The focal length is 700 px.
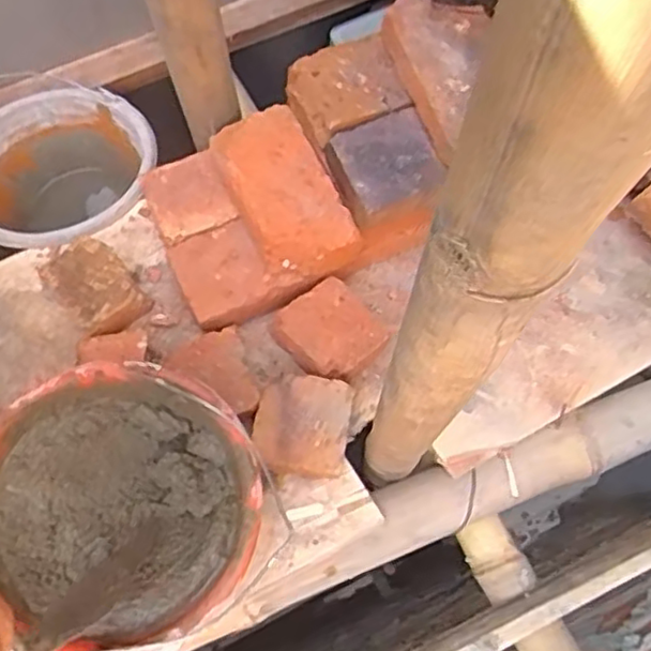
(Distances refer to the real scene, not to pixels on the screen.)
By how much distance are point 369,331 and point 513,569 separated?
1.055 feet

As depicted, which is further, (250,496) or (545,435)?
(545,435)

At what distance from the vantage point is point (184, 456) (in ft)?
2.11

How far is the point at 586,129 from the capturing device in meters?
0.16

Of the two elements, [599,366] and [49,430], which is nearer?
[49,430]

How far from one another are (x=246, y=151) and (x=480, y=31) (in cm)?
27.8

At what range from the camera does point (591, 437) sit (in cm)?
79.1

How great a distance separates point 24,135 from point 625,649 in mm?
1014

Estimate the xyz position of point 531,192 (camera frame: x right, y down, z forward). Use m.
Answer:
(0.056, -0.036, 0.189)

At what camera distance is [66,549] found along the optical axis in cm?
60.5

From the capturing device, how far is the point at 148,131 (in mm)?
904

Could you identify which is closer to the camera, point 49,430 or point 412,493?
point 49,430

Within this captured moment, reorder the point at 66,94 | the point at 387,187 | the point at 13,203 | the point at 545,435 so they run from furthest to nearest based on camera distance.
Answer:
the point at 13,203 > the point at 66,94 > the point at 545,435 > the point at 387,187

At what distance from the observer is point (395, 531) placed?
2.426ft

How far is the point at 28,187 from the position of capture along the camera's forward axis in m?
1.02

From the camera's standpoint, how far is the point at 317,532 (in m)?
0.72

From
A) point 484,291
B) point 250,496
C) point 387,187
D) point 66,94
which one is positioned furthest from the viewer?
point 66,94

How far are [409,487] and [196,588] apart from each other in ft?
0.89

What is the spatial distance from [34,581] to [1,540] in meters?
0.04

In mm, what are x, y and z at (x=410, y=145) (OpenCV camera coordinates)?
(90, -191, 740)

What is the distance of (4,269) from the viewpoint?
2.678 feet

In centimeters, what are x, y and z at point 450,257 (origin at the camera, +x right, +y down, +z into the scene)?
(4.6, -2.5, 25.7)

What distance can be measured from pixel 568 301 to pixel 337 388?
1.073 ft
